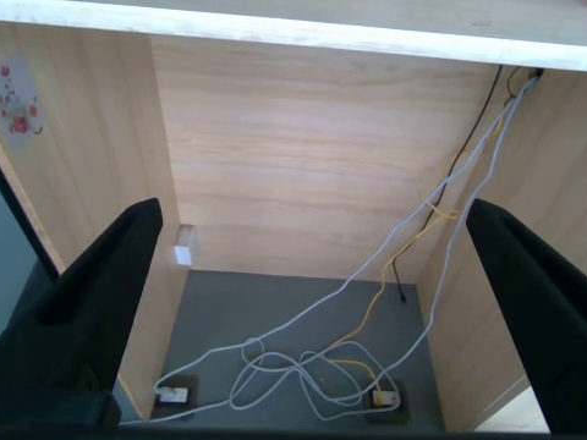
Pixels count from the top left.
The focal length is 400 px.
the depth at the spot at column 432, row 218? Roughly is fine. Approx. 109 cm
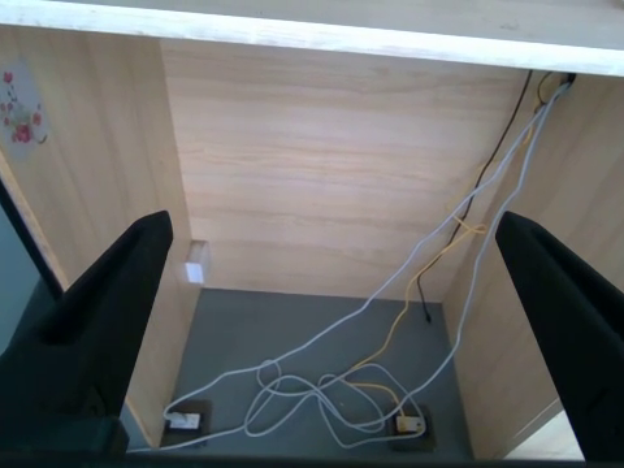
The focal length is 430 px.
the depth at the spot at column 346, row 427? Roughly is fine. Approx. 106 cm
